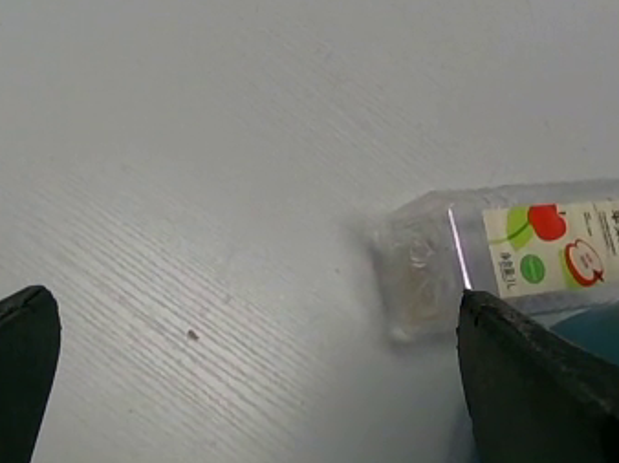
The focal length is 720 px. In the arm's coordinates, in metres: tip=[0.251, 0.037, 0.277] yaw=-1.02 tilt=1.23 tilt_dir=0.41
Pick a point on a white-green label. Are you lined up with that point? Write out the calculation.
White-green label: at (542, 246)
Spot straight below the gripper: (91, 400)
Offset right in the picture ~ 0.233 m
Offset up in the picture ~ 0.088 m
Picture right, in the arm's axes = (cos(yaw), sin(yaw)) = (cos(-1.02), sin(-1.02)) = (0.523, -0.852)
Picture up, in the arm's axes = (-sin(yaw), cos(yaw)) = (0.852, 0.523)
Move = offset right * picture right + offset up * picture up = 0.233 * (0.523, -0.852) + 0.088 * (0.852, 0.523) = (0.197, -0.152) m
New position = tip + move = (0.251, 0.037) + (0.197, -0.152) = (0.448, -0.115) m
Distance to move = sqrt(0.197**2 + (-0.152)**2) = 0.249 m
Lined up (within 0.02 m)? 0.249 >= 0.02, so no
